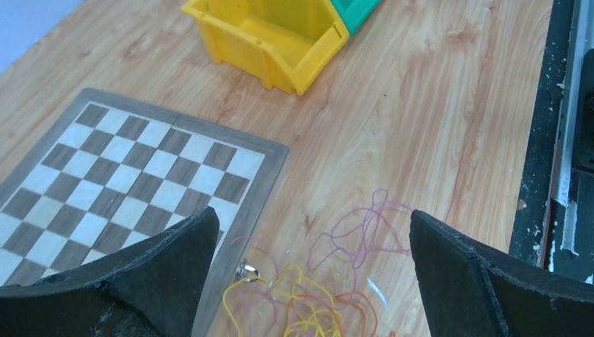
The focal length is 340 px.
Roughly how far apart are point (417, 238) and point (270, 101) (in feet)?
1.132

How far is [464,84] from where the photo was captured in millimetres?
441

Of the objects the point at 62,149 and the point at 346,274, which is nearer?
the point at 346,274

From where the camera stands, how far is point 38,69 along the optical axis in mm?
506

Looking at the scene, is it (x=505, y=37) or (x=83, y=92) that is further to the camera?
(x=505, y=37)

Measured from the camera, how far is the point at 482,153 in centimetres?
38.8

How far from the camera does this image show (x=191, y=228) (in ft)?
0.395

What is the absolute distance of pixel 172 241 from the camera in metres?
0.104

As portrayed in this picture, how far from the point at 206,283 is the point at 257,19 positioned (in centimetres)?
39.4

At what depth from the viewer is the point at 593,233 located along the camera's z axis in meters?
0.330

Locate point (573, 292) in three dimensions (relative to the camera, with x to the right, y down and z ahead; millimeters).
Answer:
(55, 25, 63)

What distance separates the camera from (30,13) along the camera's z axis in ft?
1.703

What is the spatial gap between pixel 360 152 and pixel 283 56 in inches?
7.38

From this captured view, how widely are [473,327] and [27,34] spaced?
67.0 cm

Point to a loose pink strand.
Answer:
(364,225)

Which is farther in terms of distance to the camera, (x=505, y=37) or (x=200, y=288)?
(x=505, y=37)

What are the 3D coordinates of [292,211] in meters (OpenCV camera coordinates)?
(-0.005, 0.047, 0.372)

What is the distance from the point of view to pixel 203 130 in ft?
1.317
